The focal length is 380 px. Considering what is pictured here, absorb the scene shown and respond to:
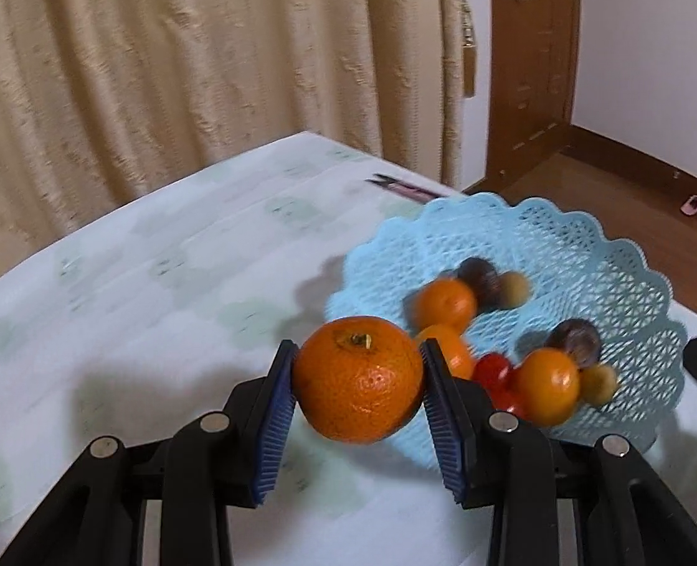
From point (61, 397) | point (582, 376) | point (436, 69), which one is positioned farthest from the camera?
point (436, 69)

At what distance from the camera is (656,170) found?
1.61 m

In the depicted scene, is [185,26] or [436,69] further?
[436,69]

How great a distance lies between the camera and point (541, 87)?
151.4 cm

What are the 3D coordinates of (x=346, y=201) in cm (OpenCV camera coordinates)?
(-0.2, -8.3, 38.7)

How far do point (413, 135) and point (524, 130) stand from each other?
3.440 ft

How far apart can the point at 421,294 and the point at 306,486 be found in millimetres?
134

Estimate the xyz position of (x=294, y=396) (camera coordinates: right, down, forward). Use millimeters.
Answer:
(-16, 33, 106)

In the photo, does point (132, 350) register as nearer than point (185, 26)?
Yes

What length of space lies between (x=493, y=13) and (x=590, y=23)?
3.401 feet

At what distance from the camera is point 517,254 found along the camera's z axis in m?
0.27

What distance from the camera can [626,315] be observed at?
0.670 ft

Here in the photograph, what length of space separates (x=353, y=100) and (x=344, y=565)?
828 mm

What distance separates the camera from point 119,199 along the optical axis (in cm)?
60.4

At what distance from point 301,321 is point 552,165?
214.3cm

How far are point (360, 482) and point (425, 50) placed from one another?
2.894 feet

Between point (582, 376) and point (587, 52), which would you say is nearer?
point (582, 376)

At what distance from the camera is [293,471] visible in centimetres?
19.4

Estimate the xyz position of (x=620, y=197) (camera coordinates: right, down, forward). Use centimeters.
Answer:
(145.0, -42.8, 162.9)

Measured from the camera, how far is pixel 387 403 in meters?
0.10

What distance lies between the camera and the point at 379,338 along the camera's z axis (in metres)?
0.10

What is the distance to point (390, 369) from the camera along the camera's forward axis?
0.10 meters

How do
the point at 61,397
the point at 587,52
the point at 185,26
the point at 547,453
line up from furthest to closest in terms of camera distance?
the point at 587,52
the point at 185,26
the point at 61,397
the point at 547,453
